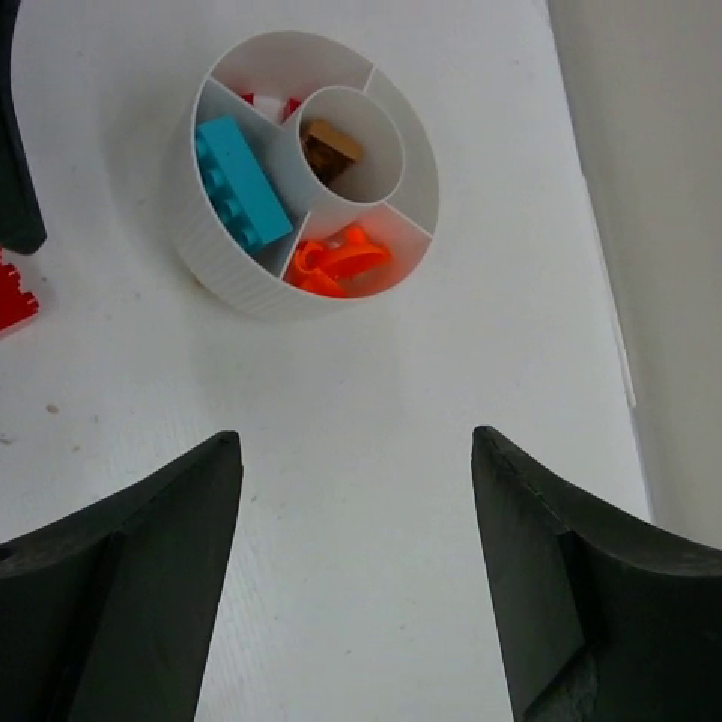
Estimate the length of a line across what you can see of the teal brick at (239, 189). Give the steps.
Real span ≈ 6.5 cm
Endpoints: (203, 124), (270, 245)
Span in the image = √((270 - 203)² + (245 - 124)²) = 138 px
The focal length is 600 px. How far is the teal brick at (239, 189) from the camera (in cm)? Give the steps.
Depth = focal length · real span / span in the image = 600 · 6.5 / 138 = 28.3 cm
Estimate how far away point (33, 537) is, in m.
0.084
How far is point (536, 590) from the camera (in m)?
0.090
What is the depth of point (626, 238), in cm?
58.6
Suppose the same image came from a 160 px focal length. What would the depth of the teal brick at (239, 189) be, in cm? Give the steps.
Depth = focal length · real span / span in the image = 160 · 6.5 / 138 = 7.5 cm
